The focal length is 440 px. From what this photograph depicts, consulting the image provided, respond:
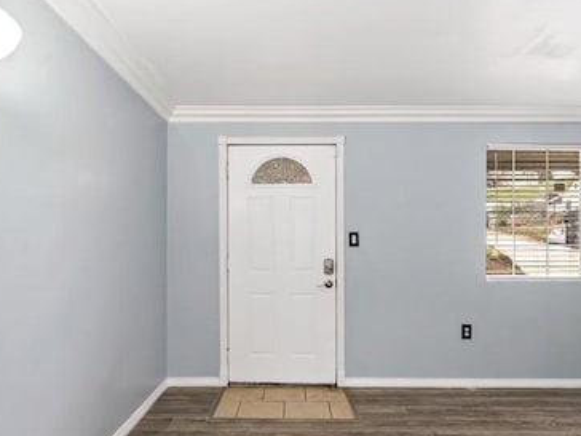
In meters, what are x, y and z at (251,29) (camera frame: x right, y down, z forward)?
(-0.20, -0.96, 2.33)

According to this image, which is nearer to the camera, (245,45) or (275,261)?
(245,45)

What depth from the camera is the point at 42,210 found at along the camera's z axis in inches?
72.1

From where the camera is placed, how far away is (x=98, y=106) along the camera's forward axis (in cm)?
239

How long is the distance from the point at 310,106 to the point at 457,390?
259cm

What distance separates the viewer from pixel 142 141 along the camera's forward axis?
3097 mm

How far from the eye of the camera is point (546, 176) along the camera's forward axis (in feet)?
12.4

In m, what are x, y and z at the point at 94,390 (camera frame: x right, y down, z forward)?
(-1.04, 0.92, 2.28)

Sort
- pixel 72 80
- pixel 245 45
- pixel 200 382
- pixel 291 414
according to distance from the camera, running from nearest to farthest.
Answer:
pixel 72 80 → pixel 245 45 → pixel 291 414 → pixel 200 382

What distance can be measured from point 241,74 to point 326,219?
4.48ft

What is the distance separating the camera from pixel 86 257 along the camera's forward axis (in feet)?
7.30

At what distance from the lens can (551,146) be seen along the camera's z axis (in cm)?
377

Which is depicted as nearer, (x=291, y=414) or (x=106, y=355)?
(x=106, y=355)

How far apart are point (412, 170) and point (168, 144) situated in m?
2.05

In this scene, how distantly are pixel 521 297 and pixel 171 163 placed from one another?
3.12 meters

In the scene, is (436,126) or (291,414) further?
(436,126)

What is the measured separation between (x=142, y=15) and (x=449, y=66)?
5.98 feet

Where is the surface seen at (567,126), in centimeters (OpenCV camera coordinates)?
(229, -74, 376)

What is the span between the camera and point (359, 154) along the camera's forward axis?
373cm

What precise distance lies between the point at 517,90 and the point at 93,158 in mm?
2899

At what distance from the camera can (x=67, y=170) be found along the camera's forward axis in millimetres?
2054

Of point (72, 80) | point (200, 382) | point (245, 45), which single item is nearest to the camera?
point (72, 80)

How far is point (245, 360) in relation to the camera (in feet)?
12.0
